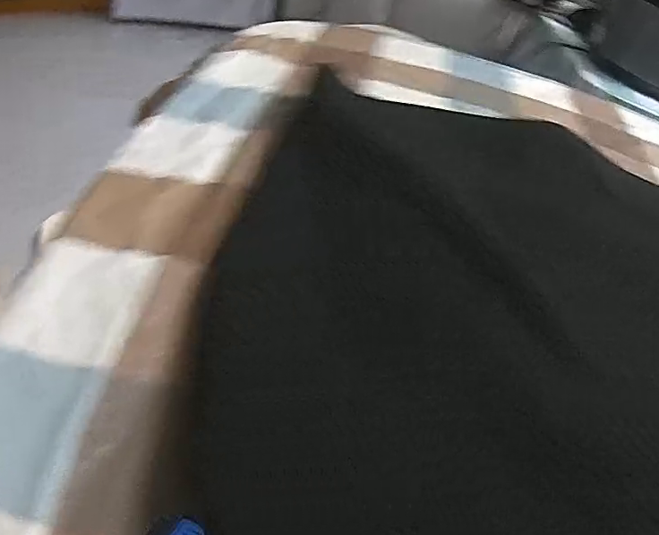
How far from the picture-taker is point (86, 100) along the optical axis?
1.56 metres

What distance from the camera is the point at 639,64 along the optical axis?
1.08m

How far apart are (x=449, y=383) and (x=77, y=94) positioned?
1.73 metres

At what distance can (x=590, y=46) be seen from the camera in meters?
1.21

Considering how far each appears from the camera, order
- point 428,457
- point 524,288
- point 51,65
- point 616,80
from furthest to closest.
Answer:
point 51,65 → point 616,80 → point 524,288 → point 428,457

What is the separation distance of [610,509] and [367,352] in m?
0.12

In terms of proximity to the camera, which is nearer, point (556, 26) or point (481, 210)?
point (481, 210)

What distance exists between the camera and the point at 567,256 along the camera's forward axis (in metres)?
0.31

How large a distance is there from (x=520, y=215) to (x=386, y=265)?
0.364ft

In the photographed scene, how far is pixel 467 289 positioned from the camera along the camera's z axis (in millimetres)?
273

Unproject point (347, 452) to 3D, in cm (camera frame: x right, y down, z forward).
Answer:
(0.6, 6.6, 19.3)

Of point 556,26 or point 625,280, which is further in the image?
point 556,26

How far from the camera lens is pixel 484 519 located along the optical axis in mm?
184

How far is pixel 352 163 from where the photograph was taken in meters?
0.33

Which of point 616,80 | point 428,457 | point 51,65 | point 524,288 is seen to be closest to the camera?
point 428,457

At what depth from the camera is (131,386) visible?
222 mm

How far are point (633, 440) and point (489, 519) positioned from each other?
3.64 inches

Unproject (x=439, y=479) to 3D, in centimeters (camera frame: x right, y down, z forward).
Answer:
(4.0, 7.9, 19.4)

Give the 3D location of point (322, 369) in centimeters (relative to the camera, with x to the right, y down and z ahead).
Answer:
(-0.3, 4.0, 21.7)

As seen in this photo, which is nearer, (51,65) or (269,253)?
(269,253)

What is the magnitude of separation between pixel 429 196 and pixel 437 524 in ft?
0.64

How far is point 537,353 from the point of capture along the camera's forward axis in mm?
254
